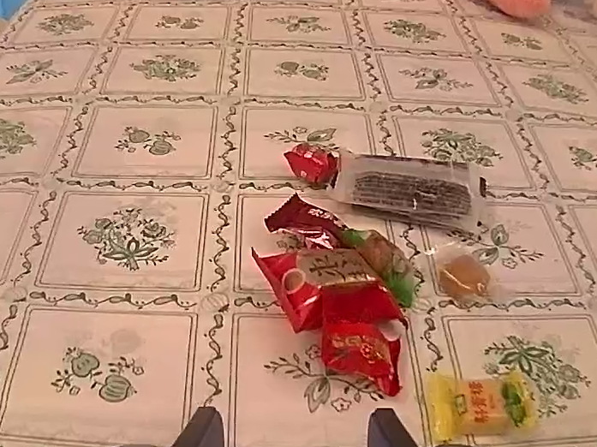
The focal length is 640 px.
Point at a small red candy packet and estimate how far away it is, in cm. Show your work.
Position in the image: (355, 348)
Opposite edges: (322, 335), (397, 368)
Size in the image = sqrt((397 - 322)^2 + (368 - 335)^2) = 82 px
Actual size: about 3.6 cm
Distance = focal length * actual size / size in the image = 640 * 3.6 / 82 = 28.1 cm
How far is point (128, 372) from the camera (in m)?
0.28
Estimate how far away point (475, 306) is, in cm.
31.7
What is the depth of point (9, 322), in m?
0.29
